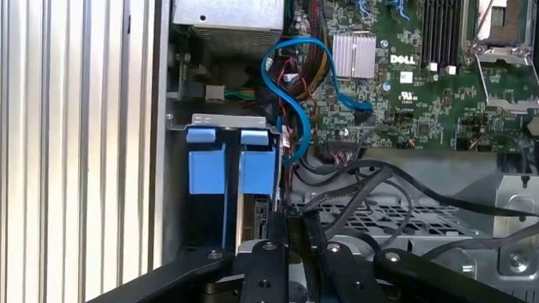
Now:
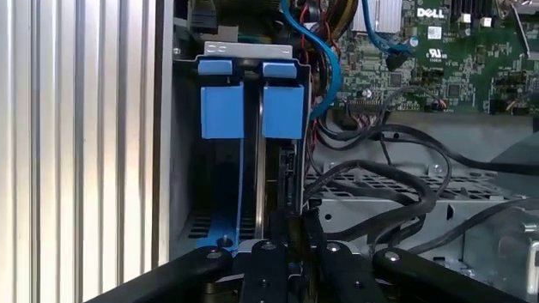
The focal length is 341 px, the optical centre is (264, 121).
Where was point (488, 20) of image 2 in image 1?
[453, 68]
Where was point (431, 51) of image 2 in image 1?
[403, 93]
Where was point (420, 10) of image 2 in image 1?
[393, 57]
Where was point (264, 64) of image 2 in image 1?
[242, 133]
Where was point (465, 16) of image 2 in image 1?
[432, 65]
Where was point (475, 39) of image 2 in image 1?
[444, 82]
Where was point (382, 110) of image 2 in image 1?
[357, 147]
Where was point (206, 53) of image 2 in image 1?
[193, 123]
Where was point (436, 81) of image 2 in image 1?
[407, 121]
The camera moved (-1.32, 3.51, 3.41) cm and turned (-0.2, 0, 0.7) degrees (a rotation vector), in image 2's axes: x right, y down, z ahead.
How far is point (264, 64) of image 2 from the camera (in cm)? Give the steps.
In image 1: (242, 133)
Lens distortion: small
Corrected for the turn = (242, 133) rotated by (0.2, 0, -0.7) degrees = (242, 132)
Disparity in y = 132 - 64 = 68 px
Pixels from centre = 132 - 121 = 11 px
Depth = (focal length · move down - pixels from centre · move ahead) / disparity = (341 · 3.51 - 11 · 3.41) / 68 = (1196.91 - 37.51) / 68 = 1159.4 / 68 = 17.1 cm
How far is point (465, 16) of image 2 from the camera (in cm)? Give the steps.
In image 1: (432, 65)
Lens distortion: small
Corrected for the turn = (432, 65) rotated by (0.2, 0, -0.7) degrees = (431, 62)
Disparity in y = 62 - 16 = 46 px
Pixels from centre = 62 - 121 = -59 px
Depth = (focal length · move down - pixels from centre · move ahead) / disparity = (341 · 3.51 - (-59) · 3.41) / 46 = (1196.91 - (-201.19)) / 46 = 1398.1 / 46 = 30.4 cm
